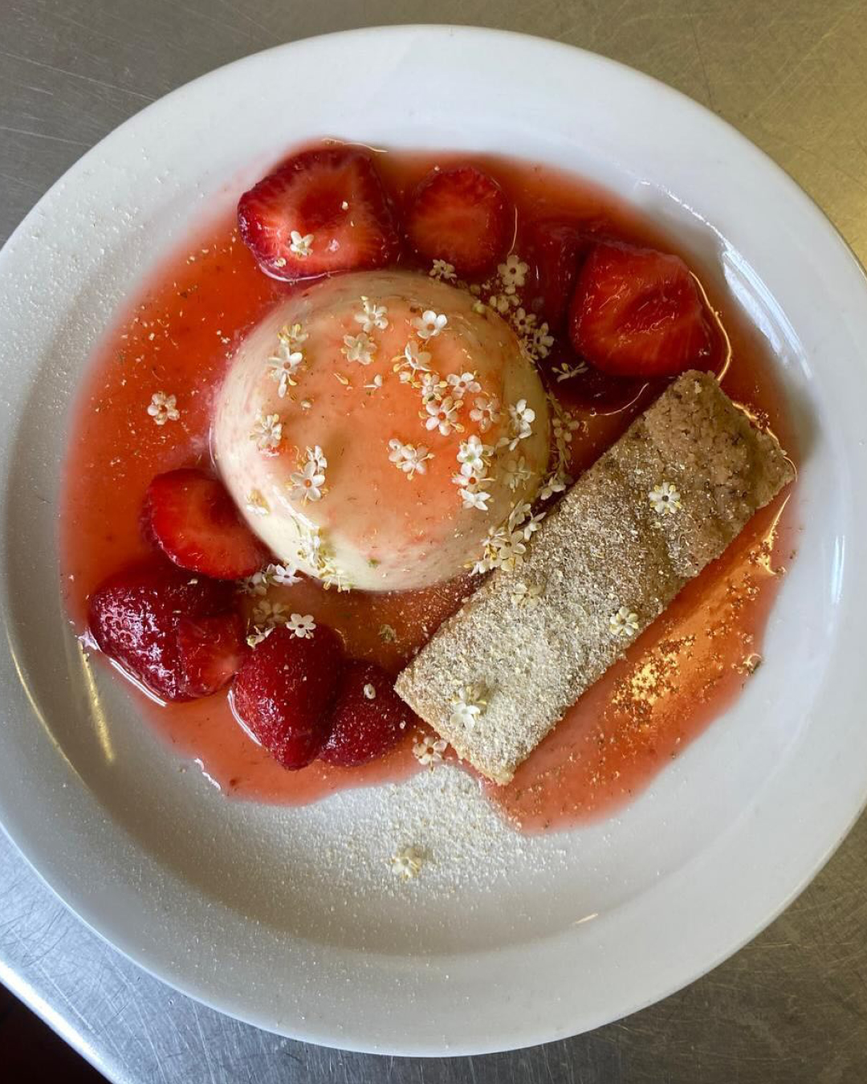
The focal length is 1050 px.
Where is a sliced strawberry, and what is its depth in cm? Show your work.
Location: (319, 216)
Edge pixels: (240, 226), (388, 205)
Size in the image = √((388 − 240)² + (226 − 205)²) = 149 px
Real size ≈ 3.5 cm
Distance from the camera = focal length × real size / size in the image = 1050 × 3.5 / 149 = 24.7 cm
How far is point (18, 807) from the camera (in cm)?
24.2
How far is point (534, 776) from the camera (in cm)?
26.2
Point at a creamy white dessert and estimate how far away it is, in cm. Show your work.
Location: (380, 430)
Edge pixels: (217, 460), (545, 401)
Size in the image = √((545 − 217)² + (460 − 401)²) = 333 px
Real size ≈ 7.5 cm
Distance from the camera = focal length × real size / size in the image = 1050 × 7.5 / 333 = 23.6 cm
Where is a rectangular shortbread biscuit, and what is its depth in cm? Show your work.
Location: (594, 573)
Edge pixels: (445, 736), (743, 414)
Size in the image = √((743 − 445)² + (736 − 414)²) = 439 px
Real size ≈ 10.5 cm
Distance from the camera = focal length × real size / size in the image = 1050 × 10.5 / 439 = 25.1 cm
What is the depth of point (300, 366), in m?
0.236
